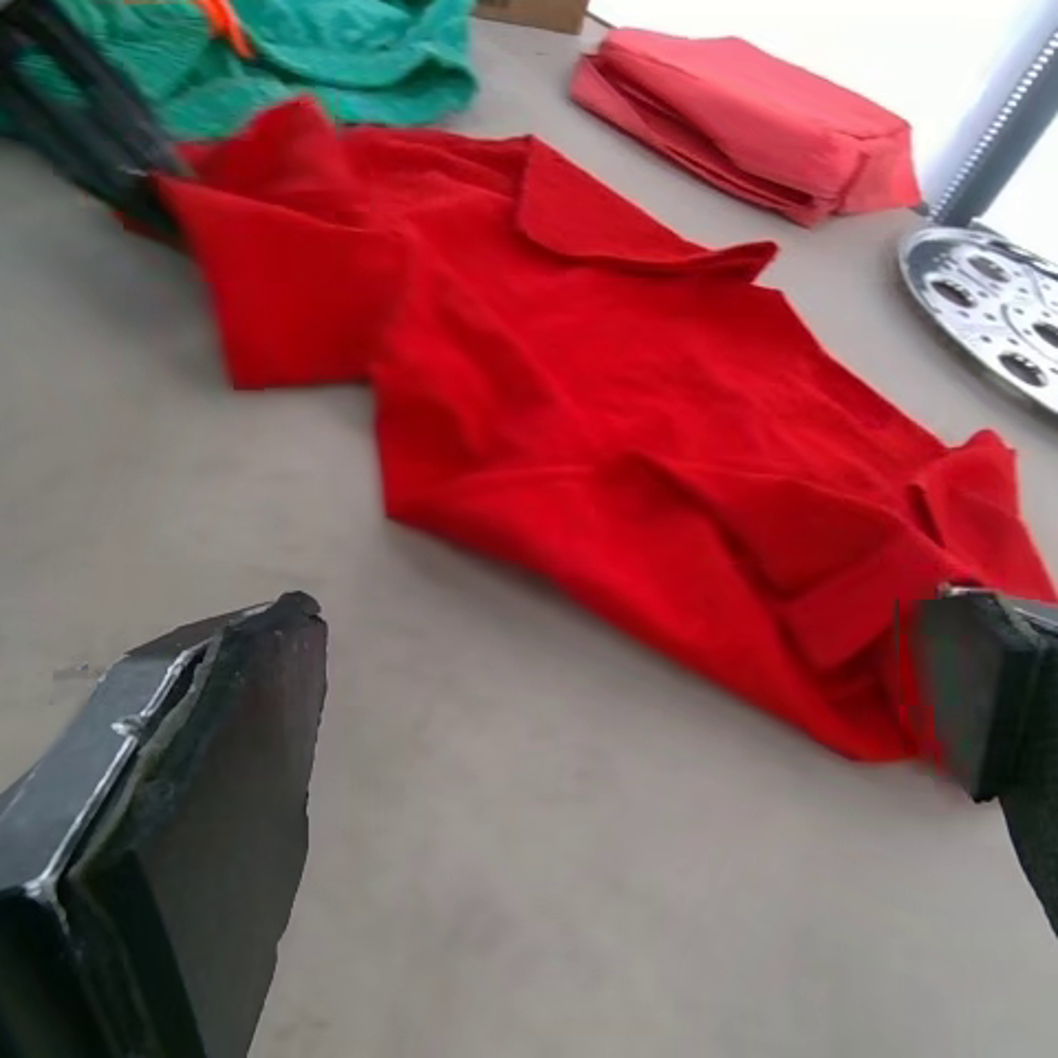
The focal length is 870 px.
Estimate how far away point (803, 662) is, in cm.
25.8
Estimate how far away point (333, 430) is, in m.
0.27
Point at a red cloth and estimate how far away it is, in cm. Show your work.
Position in the image: (618, 417)
Opposite edges: (202, 181), (963, 581)
Size in pixels = sqrt((963 - 202)^2 + (581 - 181)^2) = 860 px
True size ≈ 28.9 cm
Distance from the camera = focal length * true size / size in pixels = 870 * 28.9 / 860 = 29.2 cm
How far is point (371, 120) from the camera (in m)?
0.39
